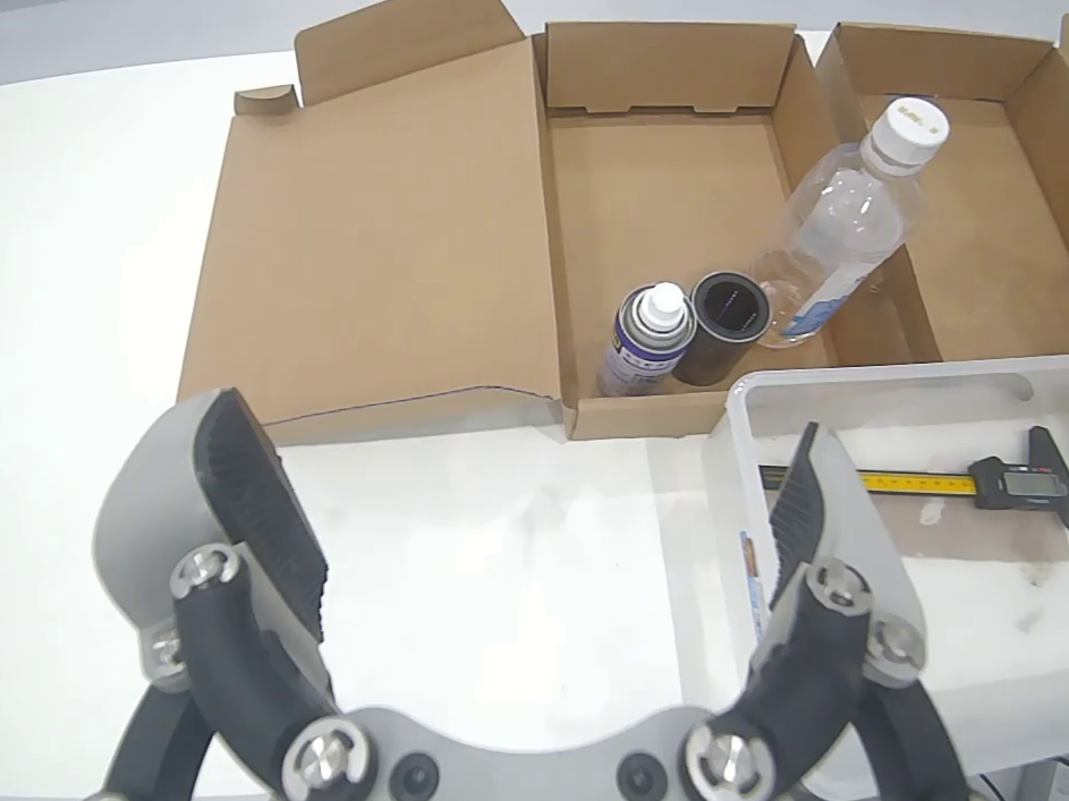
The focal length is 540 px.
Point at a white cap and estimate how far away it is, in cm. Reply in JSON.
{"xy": [908, 134], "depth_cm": 23.5}
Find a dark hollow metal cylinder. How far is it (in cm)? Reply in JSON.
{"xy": [732, 308], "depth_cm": 34.0}
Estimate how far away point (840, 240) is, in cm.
28.2
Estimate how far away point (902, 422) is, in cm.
36.4
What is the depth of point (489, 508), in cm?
35.8
